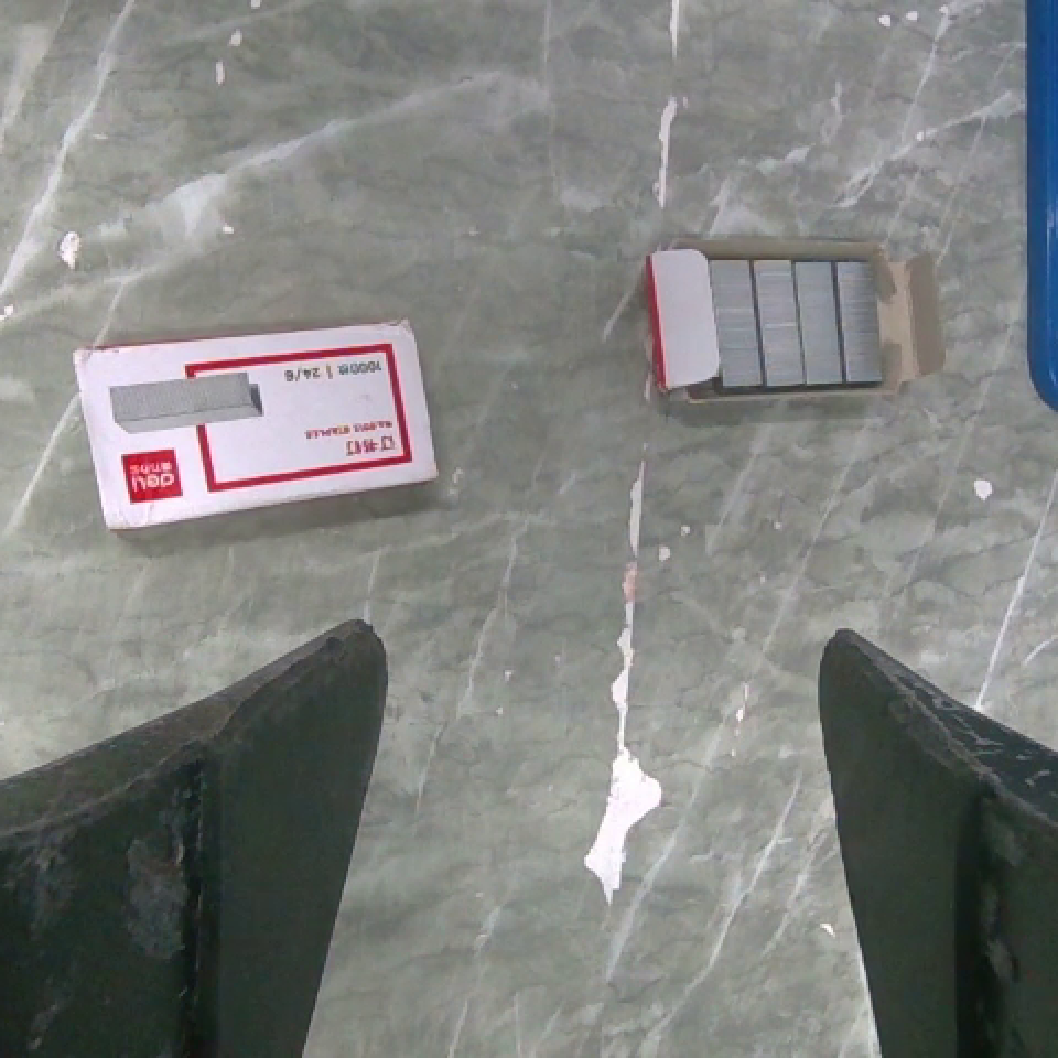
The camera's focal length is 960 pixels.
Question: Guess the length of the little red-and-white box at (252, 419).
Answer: It's 6.7 cm long.

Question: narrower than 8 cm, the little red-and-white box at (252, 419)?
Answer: Yes

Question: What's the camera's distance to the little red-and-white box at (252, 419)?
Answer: Roughly 20.1 cm.

